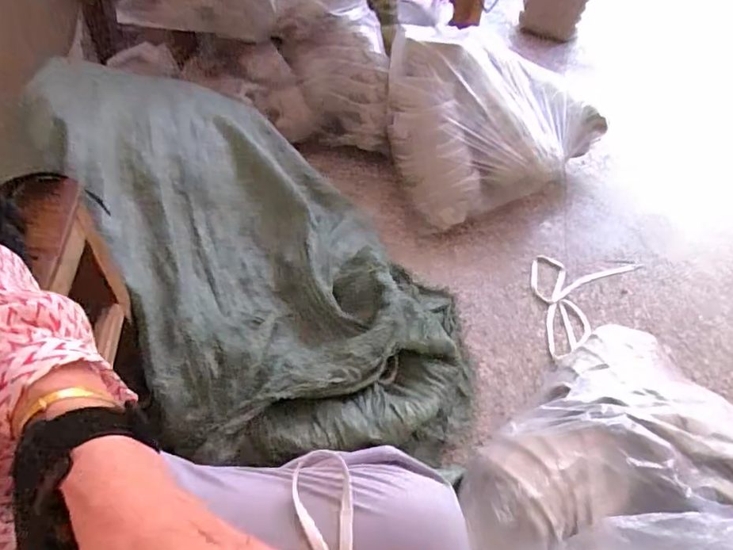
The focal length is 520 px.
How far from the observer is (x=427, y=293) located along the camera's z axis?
3.261ft

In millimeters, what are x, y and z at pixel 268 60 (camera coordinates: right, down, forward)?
(-202, -440, 1068)

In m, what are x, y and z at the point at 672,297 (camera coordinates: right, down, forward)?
(0.615, 0.045, 1.045)

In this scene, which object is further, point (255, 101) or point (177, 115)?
point (255, 101)

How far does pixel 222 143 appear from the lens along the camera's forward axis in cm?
89.7

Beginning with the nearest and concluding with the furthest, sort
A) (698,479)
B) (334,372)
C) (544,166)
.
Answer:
(698,479) < (334,372) < (544,166)

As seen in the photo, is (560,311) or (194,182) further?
(560,311)

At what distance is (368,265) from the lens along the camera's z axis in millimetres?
903

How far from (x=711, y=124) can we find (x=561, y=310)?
114.7 centimetres

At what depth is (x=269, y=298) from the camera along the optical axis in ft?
2.876

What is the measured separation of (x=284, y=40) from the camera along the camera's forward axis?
1.054 metres

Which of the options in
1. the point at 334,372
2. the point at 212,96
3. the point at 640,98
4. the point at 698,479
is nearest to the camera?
the point at 698,479

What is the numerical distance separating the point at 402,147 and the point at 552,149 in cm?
31.1

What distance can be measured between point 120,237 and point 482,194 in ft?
2.355

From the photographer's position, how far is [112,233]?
69.8 cm

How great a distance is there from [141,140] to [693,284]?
3.554 ft

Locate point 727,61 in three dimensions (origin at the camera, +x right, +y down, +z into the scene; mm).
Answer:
(1199, -710, 1729)

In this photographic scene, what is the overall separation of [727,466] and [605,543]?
219 millimetres

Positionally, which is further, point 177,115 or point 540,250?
point 540,250

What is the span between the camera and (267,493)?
1.176ft

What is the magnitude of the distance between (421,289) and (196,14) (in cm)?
64.3

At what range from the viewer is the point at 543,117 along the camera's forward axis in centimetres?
111.7

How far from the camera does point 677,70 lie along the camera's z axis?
5.499 feet
